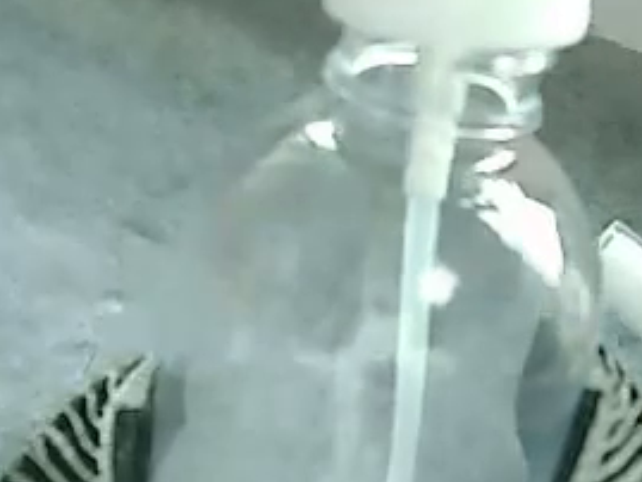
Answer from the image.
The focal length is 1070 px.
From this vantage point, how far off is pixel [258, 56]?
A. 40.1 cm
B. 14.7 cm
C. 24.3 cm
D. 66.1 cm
A.
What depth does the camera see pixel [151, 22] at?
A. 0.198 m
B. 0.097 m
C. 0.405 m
C.
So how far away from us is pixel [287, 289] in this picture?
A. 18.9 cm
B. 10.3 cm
B.
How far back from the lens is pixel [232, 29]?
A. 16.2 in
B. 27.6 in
A.
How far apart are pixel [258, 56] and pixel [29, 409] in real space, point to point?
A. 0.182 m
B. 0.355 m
A.
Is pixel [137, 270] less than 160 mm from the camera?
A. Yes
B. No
B.
